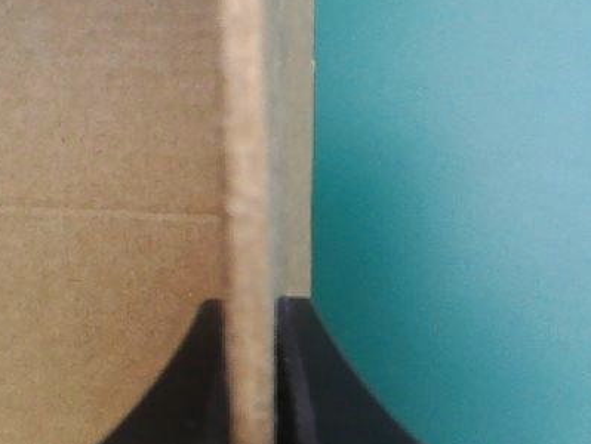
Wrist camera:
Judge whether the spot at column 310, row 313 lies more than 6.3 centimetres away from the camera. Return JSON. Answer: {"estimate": true}
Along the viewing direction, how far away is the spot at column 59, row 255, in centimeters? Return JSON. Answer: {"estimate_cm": 17.4}
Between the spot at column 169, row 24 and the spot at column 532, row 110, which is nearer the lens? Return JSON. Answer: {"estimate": "spot at column 169, row 24"}
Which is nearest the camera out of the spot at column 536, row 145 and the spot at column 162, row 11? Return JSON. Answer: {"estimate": "spot at column 162, row 11"}
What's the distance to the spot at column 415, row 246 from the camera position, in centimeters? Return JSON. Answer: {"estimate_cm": 30.1}
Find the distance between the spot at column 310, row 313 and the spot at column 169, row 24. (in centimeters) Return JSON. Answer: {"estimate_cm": 7.8}
